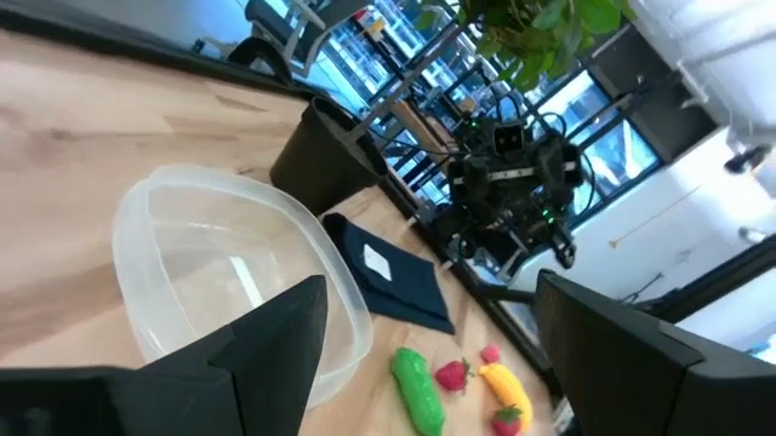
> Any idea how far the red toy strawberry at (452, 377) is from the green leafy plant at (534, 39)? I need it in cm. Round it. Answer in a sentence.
The Euclidean distance from the red toy strawberry at (452, 377) to the green leafy plant at (534, 39) measures 36 centimeters.
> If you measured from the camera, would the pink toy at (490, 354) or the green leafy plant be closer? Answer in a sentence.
When the pink toy at (490, 354) and the green leafy plant are compared by distance to the camera, the closer is the green leafy plant.
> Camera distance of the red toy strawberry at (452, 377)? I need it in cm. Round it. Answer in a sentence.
Measured from the camera, the red toy strawberry at (452, 377) is 44 centimeters away.
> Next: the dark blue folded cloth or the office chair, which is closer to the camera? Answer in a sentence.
Weighing the dark blue folded cloth against the office chair for camera distance, the nearer is the dark blue folded cloth.
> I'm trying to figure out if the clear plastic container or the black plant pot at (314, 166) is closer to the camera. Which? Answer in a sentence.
The nearer to the camera, of the clear plastic container and the black plant pot at (314, 166), is the clear plastic container.
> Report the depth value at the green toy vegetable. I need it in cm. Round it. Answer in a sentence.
As far as I can tell, the green toy vegetable is 37 centimeters from the camera.
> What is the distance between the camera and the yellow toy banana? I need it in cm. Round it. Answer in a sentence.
As far as I can tell, the yellow toy banana is 54 centimeters from the camera.
